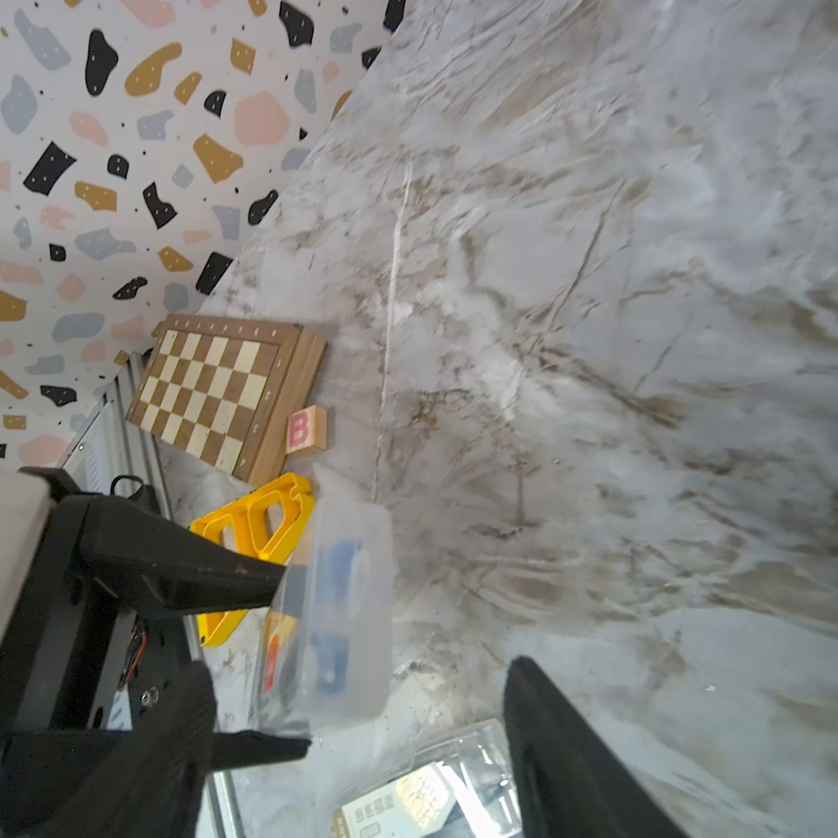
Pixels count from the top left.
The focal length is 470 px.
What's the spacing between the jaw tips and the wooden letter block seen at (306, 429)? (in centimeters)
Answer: 25.7 cm.
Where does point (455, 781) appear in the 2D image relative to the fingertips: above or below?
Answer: Below.
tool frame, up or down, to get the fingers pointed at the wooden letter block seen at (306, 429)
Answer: Down.
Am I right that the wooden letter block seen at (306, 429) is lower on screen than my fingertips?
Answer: No.
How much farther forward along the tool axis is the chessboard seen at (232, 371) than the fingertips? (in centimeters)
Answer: 31.3 cm.
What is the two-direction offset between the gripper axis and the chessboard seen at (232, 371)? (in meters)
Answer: Left 0.113 m, down 0.060 m.
